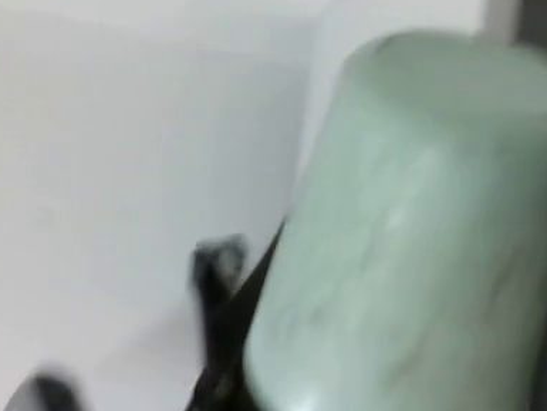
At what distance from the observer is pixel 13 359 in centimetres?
123.7

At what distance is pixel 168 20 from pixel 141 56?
7.7 cm

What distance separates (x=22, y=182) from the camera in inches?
49.61

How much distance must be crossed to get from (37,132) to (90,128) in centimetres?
7.5

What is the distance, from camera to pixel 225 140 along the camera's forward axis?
1329 millimetres

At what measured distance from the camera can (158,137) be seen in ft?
4.29

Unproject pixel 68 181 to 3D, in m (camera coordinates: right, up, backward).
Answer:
(-0.300, 0.035, -1.274)

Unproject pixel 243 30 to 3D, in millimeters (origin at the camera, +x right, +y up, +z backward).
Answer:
(-43, 253, -1272)

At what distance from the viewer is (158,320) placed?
1.29 m

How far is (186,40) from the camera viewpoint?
1323mm

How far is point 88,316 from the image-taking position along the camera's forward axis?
1.26 m

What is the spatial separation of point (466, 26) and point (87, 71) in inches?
27.84

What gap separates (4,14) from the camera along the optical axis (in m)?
1.27

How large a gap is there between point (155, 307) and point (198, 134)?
0.27m

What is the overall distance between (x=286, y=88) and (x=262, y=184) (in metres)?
0.15

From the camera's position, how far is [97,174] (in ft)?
4.21

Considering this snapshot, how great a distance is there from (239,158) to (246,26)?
0.20 metres

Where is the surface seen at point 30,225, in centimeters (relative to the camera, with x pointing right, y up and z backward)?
(-35.3, -3.0, -125.8)
